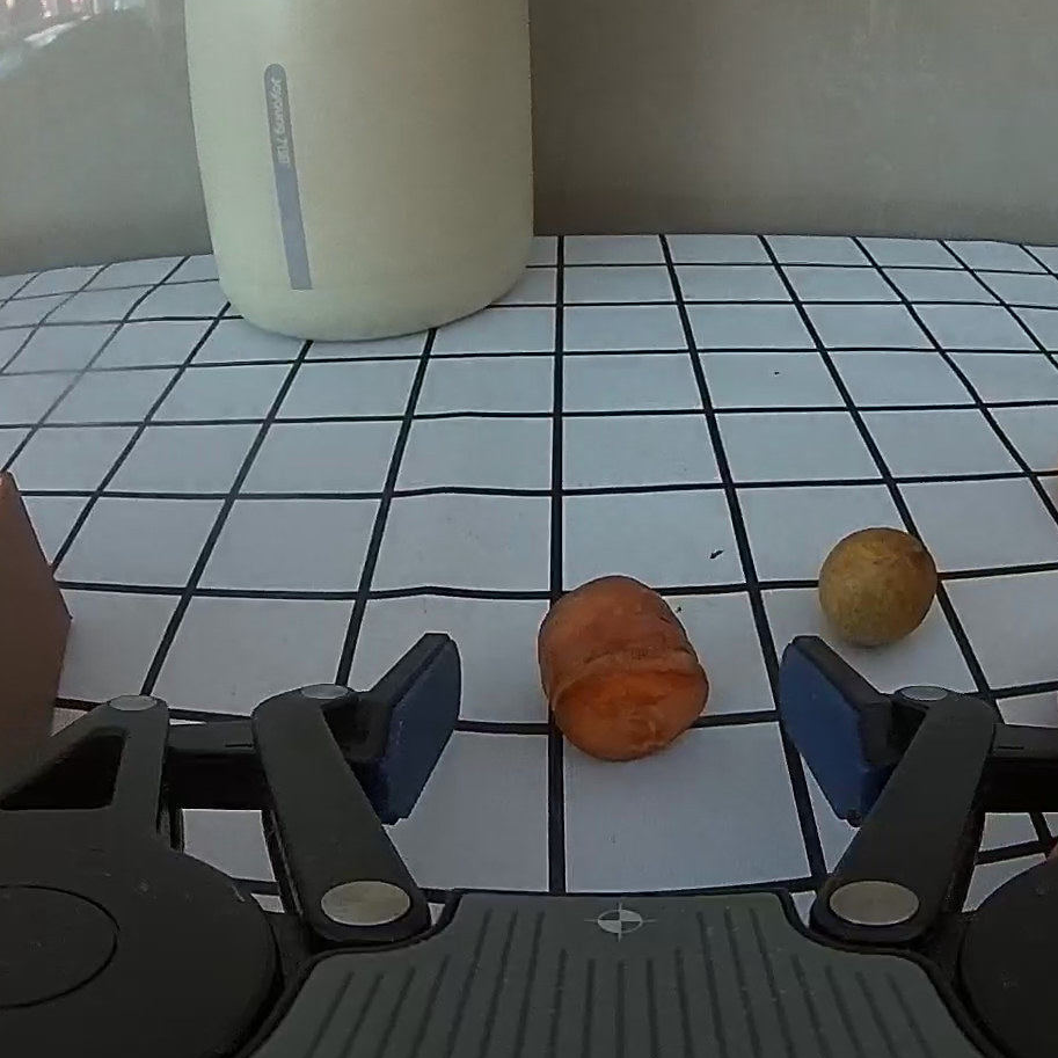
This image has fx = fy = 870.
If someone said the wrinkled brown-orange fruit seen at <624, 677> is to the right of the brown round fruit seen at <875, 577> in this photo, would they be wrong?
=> Yes
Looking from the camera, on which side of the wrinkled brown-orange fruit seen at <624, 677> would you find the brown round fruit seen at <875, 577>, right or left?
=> Right
